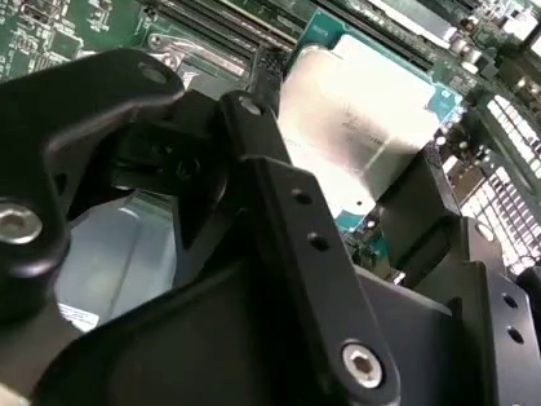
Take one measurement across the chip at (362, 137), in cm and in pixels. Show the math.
Real size ≈ 4.3 cm
Opposite edges: (284, 85), (406, 166)
Apparent size = sqrt((406 - 284)^2 + (166 - 85)^2) = 146 px
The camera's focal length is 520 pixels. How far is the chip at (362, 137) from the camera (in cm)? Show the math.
Distance from the camera = focal length * real size / apparent size = 520 * 4.3 / 146 = 15.3 cm
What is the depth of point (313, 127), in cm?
14.3
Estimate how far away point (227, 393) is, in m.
0.064
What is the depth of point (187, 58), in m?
0.302
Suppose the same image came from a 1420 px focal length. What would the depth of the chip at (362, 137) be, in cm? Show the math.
Distance from the camera = focal length * real size / apparent size = 1420 * 4.3 / 146 = 41.8 cm
